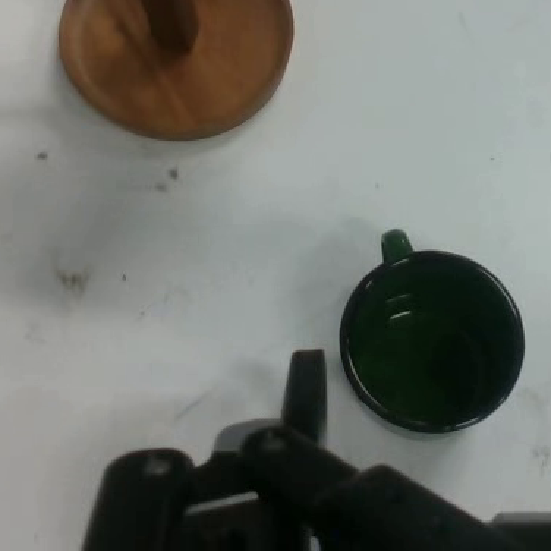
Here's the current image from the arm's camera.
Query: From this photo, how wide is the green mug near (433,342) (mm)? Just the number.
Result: 91
